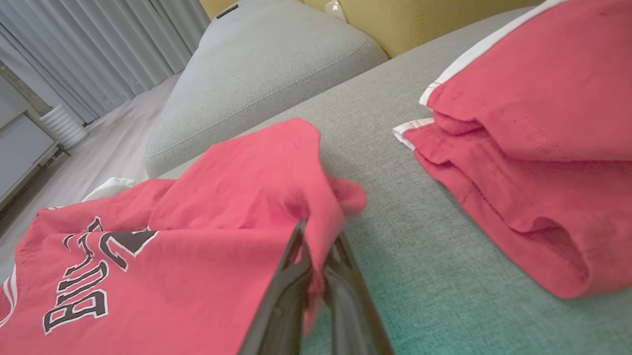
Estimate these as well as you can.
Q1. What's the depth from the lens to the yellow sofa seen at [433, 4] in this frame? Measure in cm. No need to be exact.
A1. It's 46cm away.

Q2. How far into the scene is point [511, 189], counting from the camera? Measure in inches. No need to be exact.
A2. Point [511, 189] sits about 5in away.

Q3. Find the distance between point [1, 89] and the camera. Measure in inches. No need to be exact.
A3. I'd estimate 98in.

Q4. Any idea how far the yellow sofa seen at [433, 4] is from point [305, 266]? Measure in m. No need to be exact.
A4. Straight line: 0.52m.

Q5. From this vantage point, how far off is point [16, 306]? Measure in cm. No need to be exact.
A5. Estimated at 22cm.

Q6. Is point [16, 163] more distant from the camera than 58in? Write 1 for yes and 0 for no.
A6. 1

